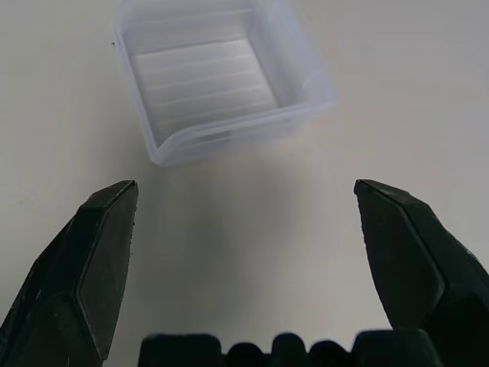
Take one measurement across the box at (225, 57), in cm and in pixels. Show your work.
Actual span ~ 11.3 cm
Endpoints: (130, 88), (304, 33)
Span in pixels = sqrt((304 - 130)**2 + (88 - 33)**2) = 182 px
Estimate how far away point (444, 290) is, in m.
0.076
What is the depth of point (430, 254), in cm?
8.3
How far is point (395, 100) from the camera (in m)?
0.265
